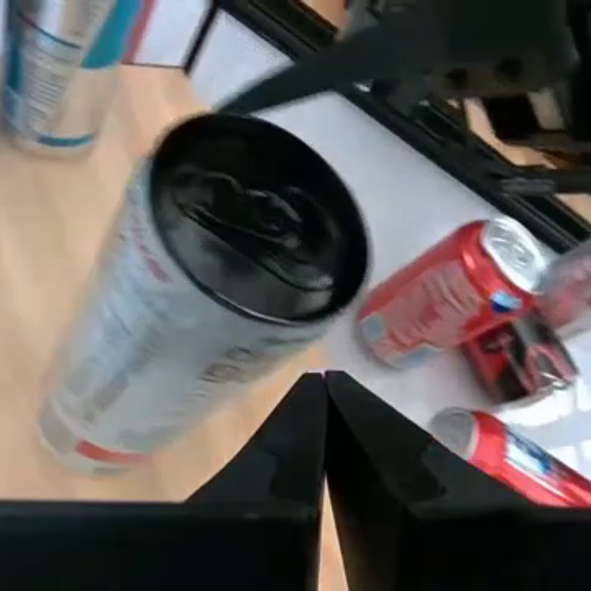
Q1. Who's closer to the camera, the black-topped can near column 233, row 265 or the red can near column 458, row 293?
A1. The black-topped can is in front.

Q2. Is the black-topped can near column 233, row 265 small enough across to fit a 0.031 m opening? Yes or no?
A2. No

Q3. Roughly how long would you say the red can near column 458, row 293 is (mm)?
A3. I make the red can near column 458, row 293 about 127 mm.

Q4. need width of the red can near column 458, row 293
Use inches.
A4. Something like 2.4 in.

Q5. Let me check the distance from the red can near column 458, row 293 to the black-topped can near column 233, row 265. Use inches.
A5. Looks like 9.3 in.

